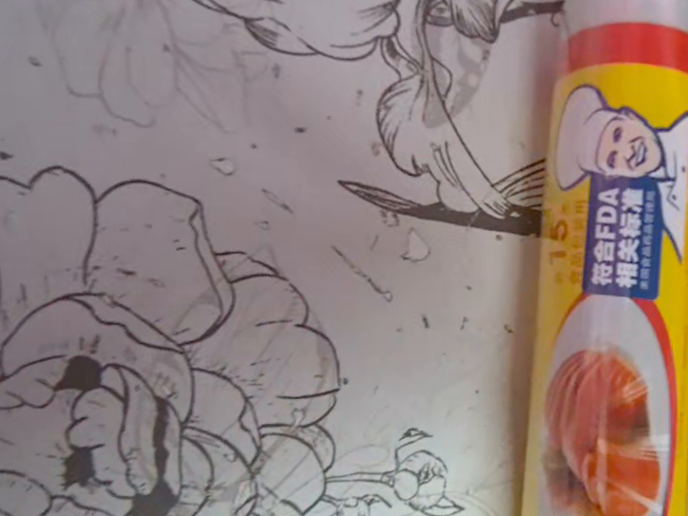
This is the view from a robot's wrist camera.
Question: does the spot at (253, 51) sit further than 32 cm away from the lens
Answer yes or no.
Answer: no

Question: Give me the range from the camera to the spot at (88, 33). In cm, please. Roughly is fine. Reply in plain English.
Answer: In camera coordinates, the spot at (88, 33) has a depth of 15 cm.

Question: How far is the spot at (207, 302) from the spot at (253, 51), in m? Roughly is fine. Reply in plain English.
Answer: The spot at (253, 51) lies at a distance from the spot at (207, 302) of about 0.05 m.

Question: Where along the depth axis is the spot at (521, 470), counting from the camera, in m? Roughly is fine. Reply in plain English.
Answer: The camera sees the spot at (521, 470) at a depth of 0.17 m.

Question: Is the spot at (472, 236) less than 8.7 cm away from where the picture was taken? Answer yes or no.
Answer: no

